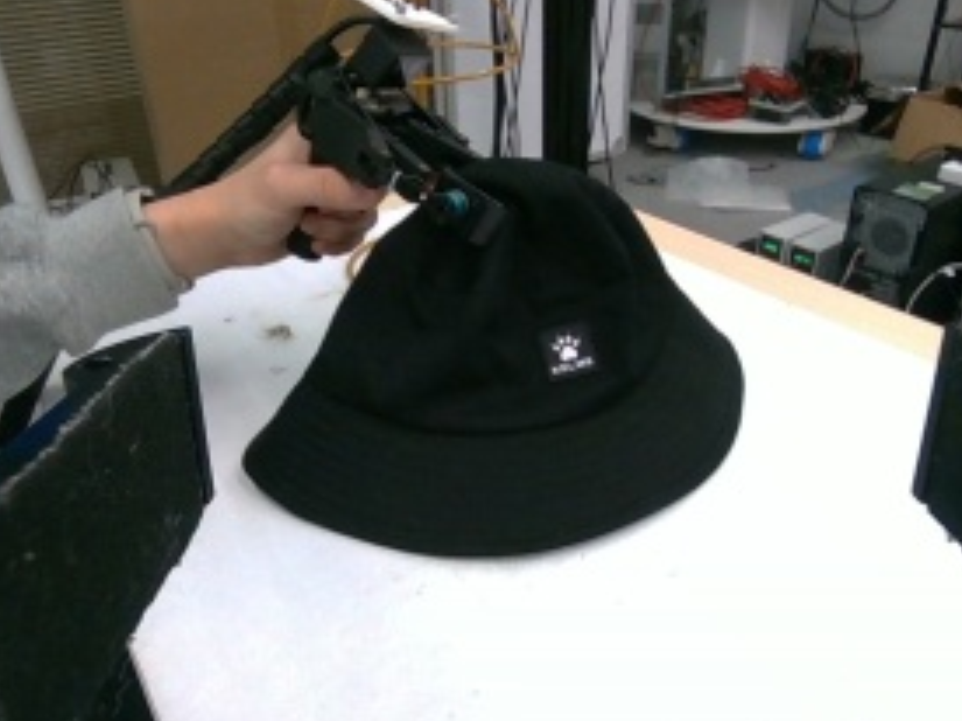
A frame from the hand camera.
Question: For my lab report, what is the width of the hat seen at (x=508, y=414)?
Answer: About 216 millimetres

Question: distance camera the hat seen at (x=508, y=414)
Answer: About 422 millimetres

